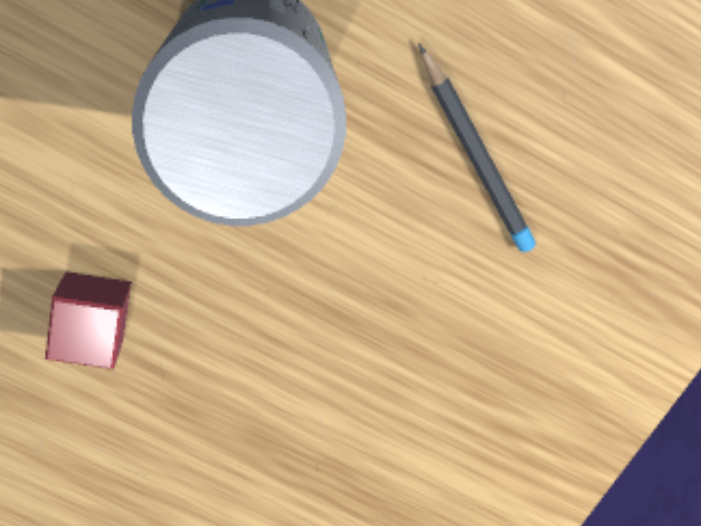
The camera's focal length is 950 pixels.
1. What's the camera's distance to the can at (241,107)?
28.3 centimetres
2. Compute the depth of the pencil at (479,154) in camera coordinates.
41.4 centimetres
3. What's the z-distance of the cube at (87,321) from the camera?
40.6 centimetres
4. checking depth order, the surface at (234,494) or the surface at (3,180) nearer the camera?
The surface at (3,180)
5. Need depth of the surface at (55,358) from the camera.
41.1 centimetres
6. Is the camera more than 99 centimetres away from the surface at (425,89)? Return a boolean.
False
